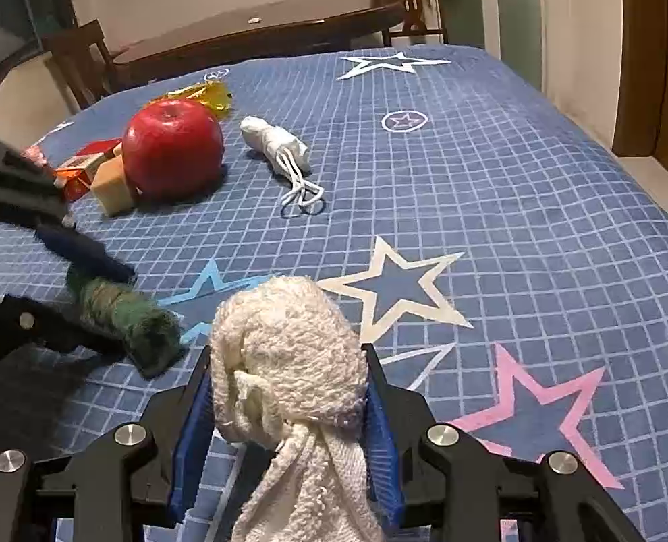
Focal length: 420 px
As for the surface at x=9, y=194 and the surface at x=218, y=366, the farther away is the surface at x=9, y=194.
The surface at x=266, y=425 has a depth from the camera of 9.1 cm.
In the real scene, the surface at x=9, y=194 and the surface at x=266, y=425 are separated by 15.0 cm, point to point.
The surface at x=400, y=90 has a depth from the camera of 38.3 cm.
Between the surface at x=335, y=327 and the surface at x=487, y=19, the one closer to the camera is the surface at x=335, y=327.
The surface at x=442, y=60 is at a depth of 46.8 cm.
